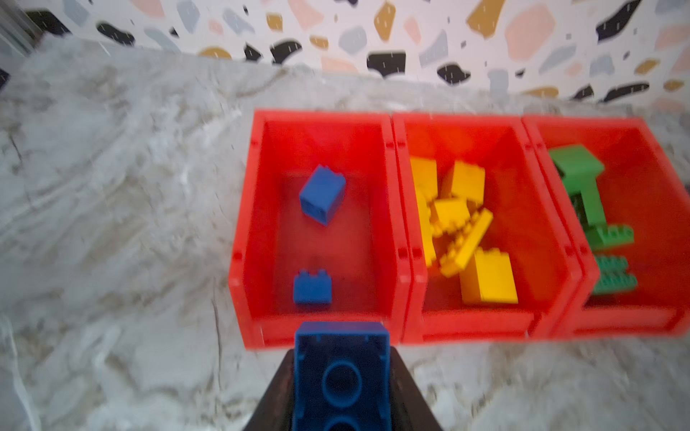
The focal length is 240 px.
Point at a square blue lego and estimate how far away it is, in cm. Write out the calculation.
Location: (341, 351)
Endpoints: (294, 376), (389, 376)
Apparent size = 389 - 294 = 95 px
Actual size ≈ 3.1 cm
Depth = focal length * actual size / apparent size = 240 * 3.1 / 95 = 7.8 cm
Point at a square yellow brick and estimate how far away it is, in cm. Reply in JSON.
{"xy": [463, 181], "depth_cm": 24.5}
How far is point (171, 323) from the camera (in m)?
0.22
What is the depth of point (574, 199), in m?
0.25
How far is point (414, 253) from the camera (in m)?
0.17
